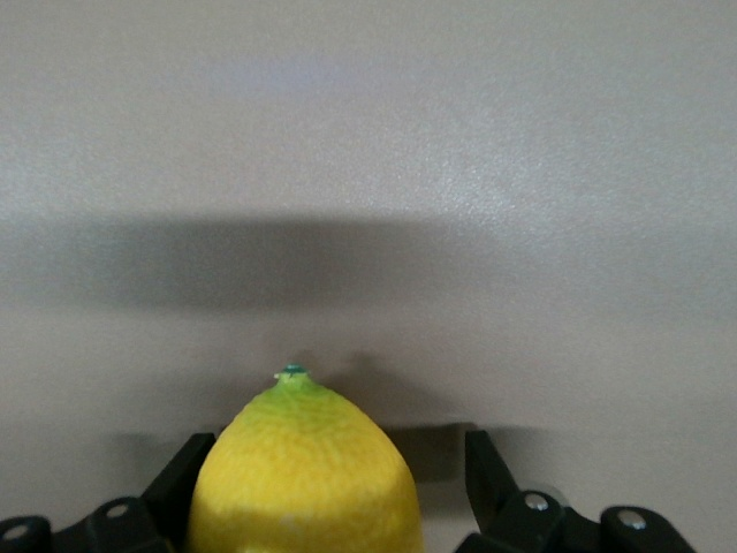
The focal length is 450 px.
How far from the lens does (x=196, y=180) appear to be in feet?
0.446

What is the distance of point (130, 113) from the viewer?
0.133 meters

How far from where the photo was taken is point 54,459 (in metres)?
0.150

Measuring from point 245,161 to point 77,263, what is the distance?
0.063 meters

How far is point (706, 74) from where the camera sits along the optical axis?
0.129 meters

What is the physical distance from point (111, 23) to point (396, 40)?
8.4cm

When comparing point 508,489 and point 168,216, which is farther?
point 168,216

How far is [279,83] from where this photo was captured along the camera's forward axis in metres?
0.131

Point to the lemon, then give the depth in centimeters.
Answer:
(303, 472), 10.7 centimeters

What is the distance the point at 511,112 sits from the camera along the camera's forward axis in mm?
132

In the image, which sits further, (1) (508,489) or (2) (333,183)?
(2) (333,183)

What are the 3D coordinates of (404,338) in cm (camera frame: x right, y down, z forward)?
(1.1, 1.9, 14.2)

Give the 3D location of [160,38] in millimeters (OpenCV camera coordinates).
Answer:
(-62, -71, 130)

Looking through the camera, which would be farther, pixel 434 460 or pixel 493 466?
pixel 434 460

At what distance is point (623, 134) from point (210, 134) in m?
0.124

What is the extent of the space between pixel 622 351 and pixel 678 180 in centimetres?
5.5

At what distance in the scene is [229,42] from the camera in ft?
0.427

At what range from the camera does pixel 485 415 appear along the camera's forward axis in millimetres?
146
